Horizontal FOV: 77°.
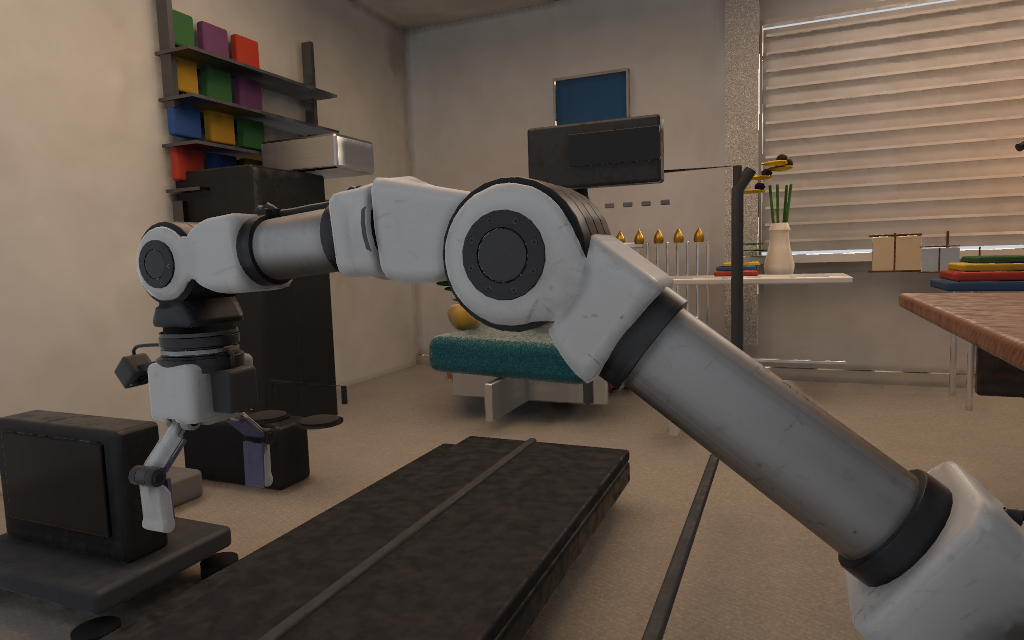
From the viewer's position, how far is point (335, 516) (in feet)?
5.652

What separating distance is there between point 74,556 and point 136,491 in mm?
266

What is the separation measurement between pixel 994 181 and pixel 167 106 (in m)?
4.495

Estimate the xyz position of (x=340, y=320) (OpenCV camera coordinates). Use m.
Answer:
(-1.188, 0.003, 4.476)

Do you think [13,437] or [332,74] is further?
[332,74]

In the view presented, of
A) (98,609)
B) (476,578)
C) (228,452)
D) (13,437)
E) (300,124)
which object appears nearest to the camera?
(476,578)

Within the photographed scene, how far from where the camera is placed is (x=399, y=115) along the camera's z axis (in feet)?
16.830

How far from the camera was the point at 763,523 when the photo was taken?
2067mm

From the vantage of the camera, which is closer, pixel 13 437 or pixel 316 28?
pixel 13 437

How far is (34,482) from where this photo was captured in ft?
5.579

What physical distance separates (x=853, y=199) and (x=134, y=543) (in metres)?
4.083

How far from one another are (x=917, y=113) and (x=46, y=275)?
15.085ft

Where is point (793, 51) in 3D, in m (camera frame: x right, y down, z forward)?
(1.747, -1.667, 4.011)

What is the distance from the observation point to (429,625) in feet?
3.925

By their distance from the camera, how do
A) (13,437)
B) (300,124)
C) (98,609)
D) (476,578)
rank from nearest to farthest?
(476,578), (98,609), (13,437), (300,124)

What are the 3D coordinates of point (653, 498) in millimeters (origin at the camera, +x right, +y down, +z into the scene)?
(505, 637, 2305)

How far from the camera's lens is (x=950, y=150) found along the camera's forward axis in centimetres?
377.3

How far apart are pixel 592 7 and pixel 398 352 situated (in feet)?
9.625

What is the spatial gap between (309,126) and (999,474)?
3778mm

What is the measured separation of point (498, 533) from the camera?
1.585 m

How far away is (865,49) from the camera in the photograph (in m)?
3.887

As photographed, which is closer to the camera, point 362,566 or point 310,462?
point 362,566

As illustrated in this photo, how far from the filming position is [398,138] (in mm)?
5120
